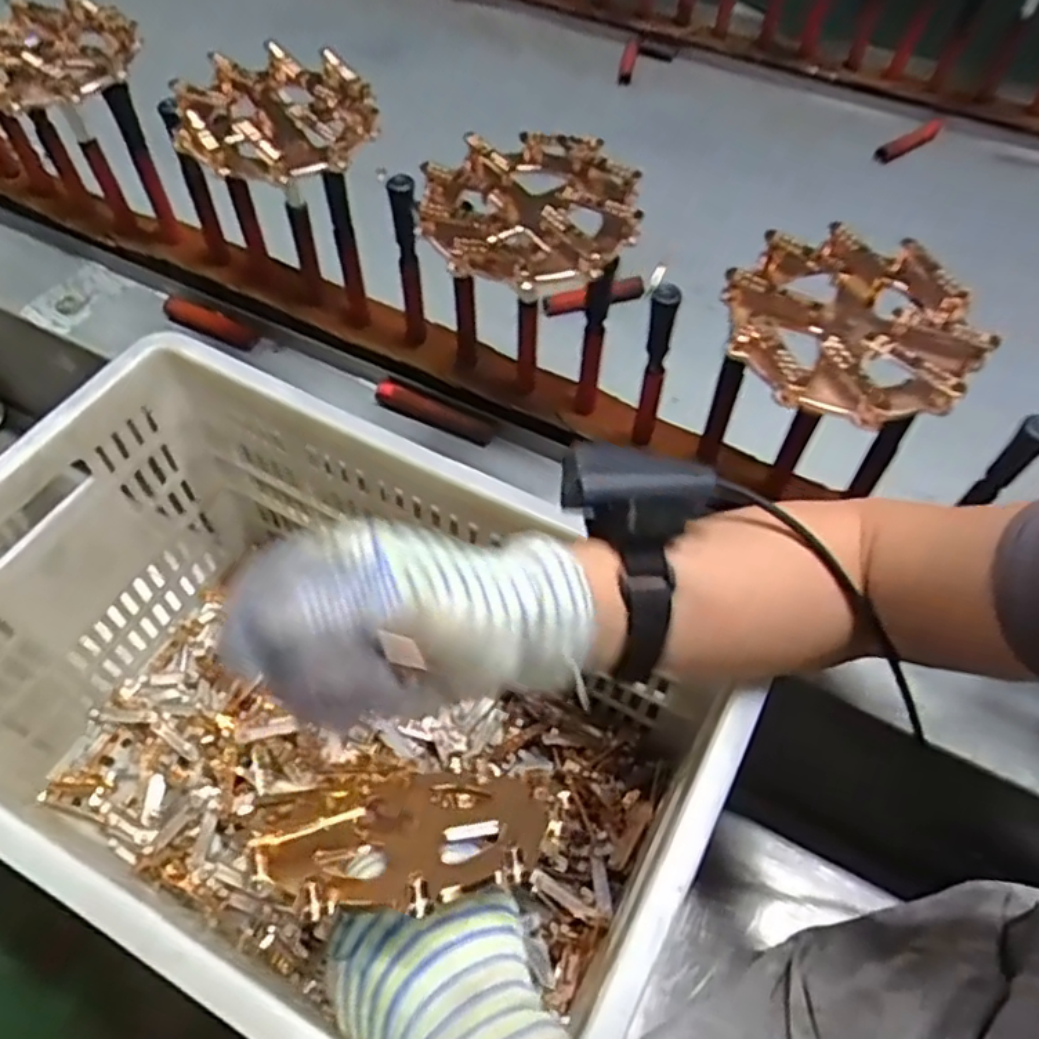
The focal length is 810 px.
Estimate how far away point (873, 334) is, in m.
0.42
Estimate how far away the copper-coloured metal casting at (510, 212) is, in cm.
49.1
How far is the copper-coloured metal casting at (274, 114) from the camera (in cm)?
53.8
